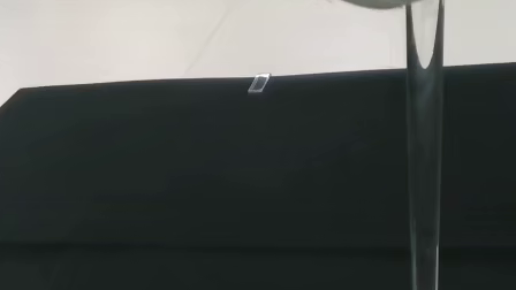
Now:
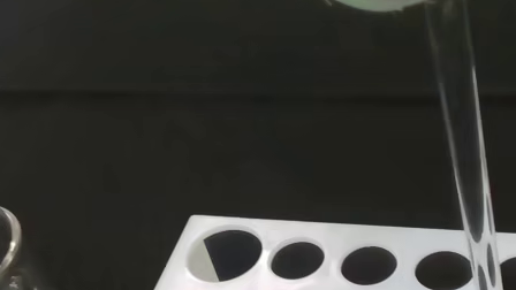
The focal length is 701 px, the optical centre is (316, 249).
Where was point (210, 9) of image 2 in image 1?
[198, 168]
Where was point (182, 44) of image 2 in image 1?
[175, 199]
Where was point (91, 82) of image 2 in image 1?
[98, 233]
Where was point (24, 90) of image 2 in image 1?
[40, 240]
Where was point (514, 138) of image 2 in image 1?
[444, 283]
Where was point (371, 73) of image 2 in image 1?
[331, 225]
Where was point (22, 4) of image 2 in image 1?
[36, 161]
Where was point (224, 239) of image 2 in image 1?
out of view
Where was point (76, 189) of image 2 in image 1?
out of view
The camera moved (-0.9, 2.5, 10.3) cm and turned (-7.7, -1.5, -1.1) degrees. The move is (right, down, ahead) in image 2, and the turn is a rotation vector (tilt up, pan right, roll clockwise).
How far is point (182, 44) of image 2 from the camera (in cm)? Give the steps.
In image 1: (175, 199)
Lens distortion: small
Without the rotation = (175, 199) rotated by (7.7, 1.5, 1.1) degrees = (193, 101)
Disparity in y = 101 - 44 = 57 px
Pixels from centre = 101 - 249 = -148 px
Depth = (focal length * move down - pixels from centre * move ahead) / disparity = (701 * 2.5 - (-148) * 10.3) / 57 = (1752.5 - (-1524.4)) / 57 = 3276.9 / 57 = 57.5 cm
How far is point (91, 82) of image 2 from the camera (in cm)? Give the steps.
In image 1: (98, 233)
Lens distortion: small
Without the rotation = (98, 233) rotated by (7.7, 1.5, 1.1) degrees = (117, 134)
Disparity in y = 134 - 82 = 52 px
Pixels from centre = 134 - 249 = -115 px
Depth = (focal length * move down - pixels from centre * move ahead) / disparity = (701 * 2.5 - (-115) * 10.3) / 52 = (1752.5 - (-1184.5)) / 52 = 2937 / 52 = 56.5 cm
